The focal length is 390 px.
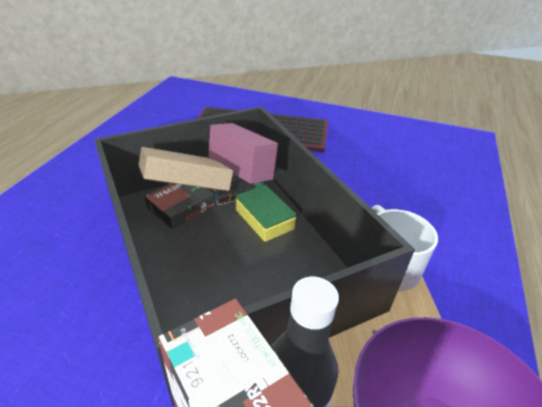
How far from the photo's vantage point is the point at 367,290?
0.462 m

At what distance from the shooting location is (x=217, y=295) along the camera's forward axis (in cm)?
53.0

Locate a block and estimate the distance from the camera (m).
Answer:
[243, 152], 0.568 m

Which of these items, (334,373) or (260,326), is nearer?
(334,373)

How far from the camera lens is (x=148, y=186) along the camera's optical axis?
2.298ft

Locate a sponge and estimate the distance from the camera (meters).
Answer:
[265,212], 0.619 meters

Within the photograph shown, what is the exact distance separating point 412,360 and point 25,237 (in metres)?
0.586

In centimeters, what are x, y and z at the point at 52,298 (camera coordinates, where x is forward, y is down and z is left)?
(51.4, 13.0, 29.9)

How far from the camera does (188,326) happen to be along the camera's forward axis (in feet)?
0.885

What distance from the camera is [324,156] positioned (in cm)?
82.1

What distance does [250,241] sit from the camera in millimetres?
614

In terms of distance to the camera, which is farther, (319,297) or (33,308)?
(33,308)

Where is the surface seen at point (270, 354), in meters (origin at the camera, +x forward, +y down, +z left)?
(0.257, 0.100, 0.000)

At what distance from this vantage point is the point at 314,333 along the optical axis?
263mm

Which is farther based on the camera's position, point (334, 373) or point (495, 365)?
point (495, 365)

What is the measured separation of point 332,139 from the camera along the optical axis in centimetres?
87.9

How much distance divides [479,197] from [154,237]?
0.586 m

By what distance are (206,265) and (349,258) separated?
0.687 ft

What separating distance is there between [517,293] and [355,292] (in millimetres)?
278

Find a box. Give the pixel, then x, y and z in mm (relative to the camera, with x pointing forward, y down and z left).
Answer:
[184, 169], at (526, -47, 118)
